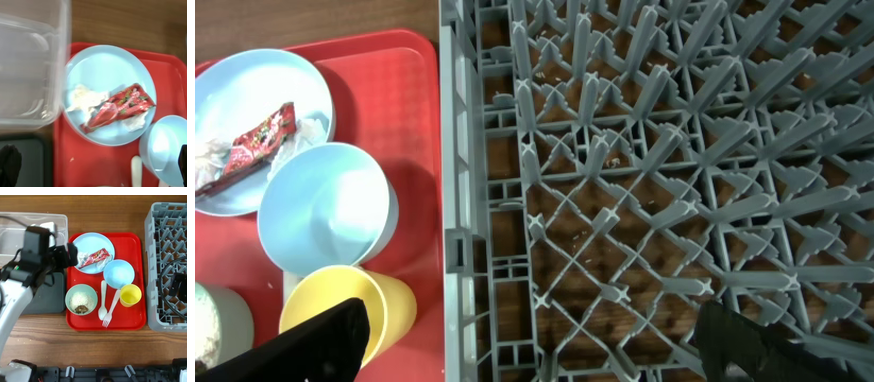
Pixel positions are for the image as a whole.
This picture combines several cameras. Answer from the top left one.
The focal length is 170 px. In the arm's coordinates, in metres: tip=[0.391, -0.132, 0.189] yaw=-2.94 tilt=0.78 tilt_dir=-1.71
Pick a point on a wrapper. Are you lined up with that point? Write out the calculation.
Wrapper: pixel (121, 106)
Where the gripper would land if lowered straight down: (60, 145)
Error right in the image ≈ 0.097 m
Error up in the image ≈ 0.067 m
Image right, in the arm's axes = (cos(yaw), sin(yaw)) = (cos(-2.94), sin(-2.94)) = (-0.980, -0.200)
Image up, in the arm's axes = (-sin(yaw), cos(yaw)) = (0.200, -0.980)
Move = error right × image right + error up × image up = 0.097 × (-0.980, -0.200) + 0.067 × (0.200, -0.980) = (-0.082, -0.085) m
Goal = tip + move = (0.391, -0.132) + (-0.082, -0.085) = (0.309, -0.217) m
Length of the move = √((-0.082)² + (-0.085)²) = 0.118 m
Lined up (within 0.02 m)? 0.118 ≥ 0.02, so no
